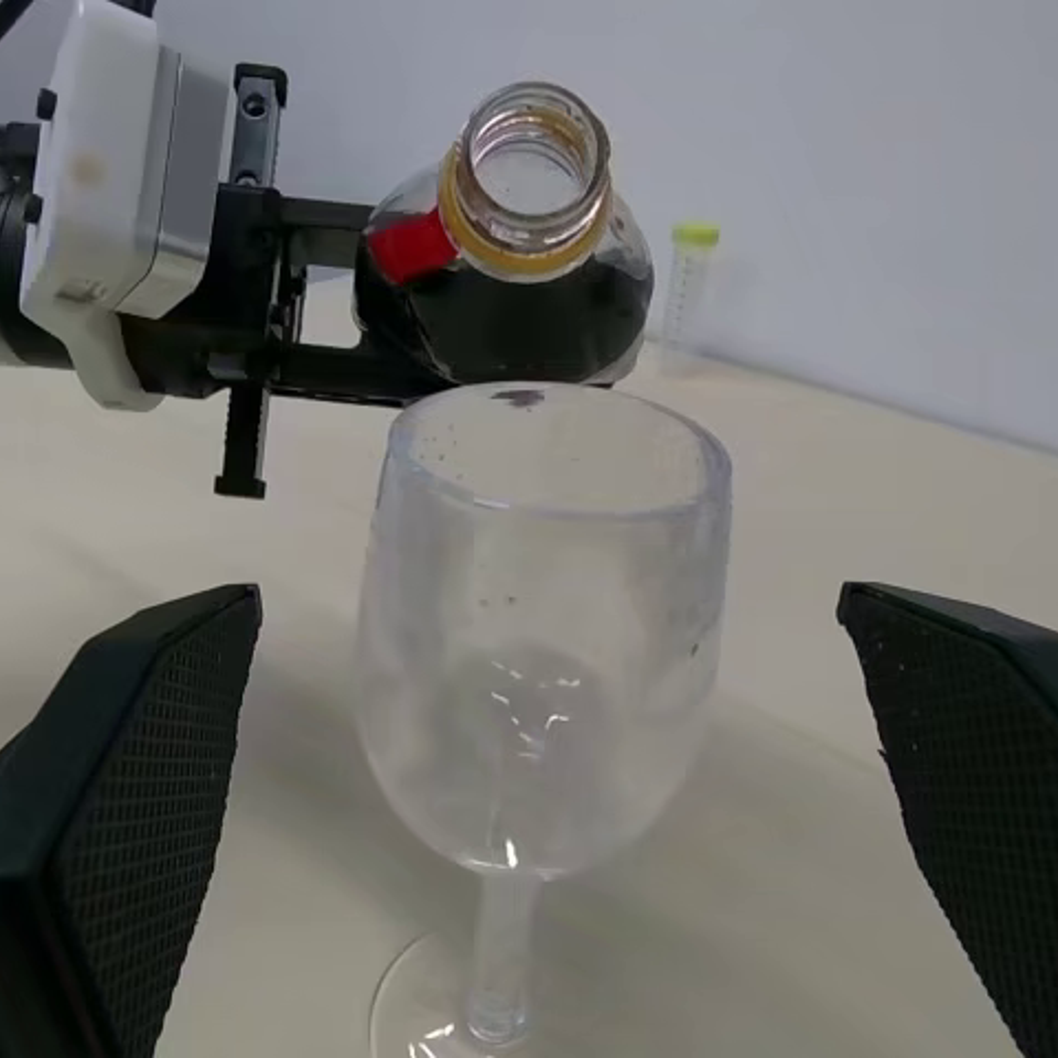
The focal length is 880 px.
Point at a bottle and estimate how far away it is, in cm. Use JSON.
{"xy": [505, 265], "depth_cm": 16.8}
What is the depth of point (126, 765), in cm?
6.6
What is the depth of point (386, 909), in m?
0.26
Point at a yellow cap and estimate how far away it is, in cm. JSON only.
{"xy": [702, 236], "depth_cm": 67.5}
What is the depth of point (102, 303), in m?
0.18
